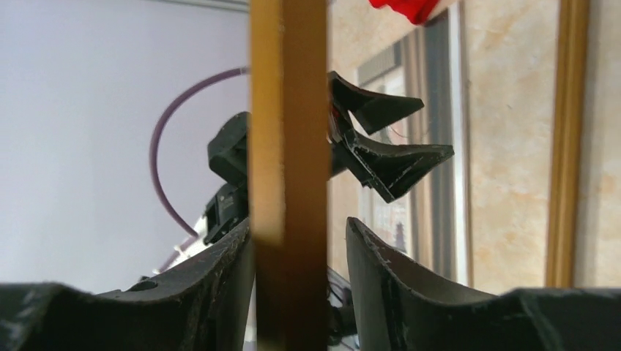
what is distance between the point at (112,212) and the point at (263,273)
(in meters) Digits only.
0.844

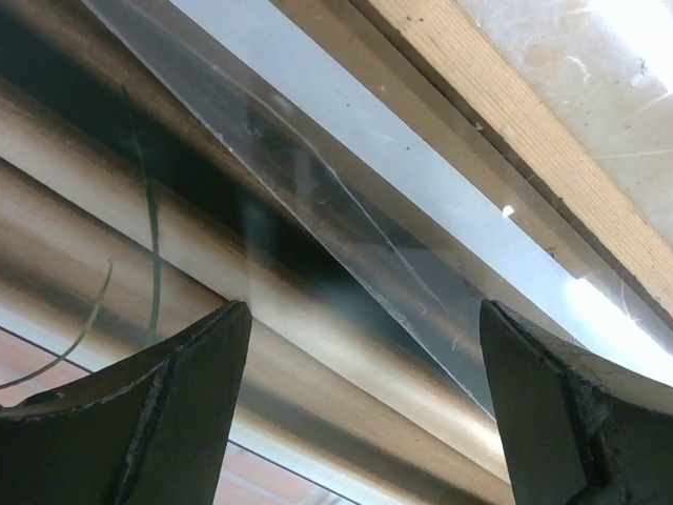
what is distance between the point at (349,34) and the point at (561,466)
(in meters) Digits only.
0.117

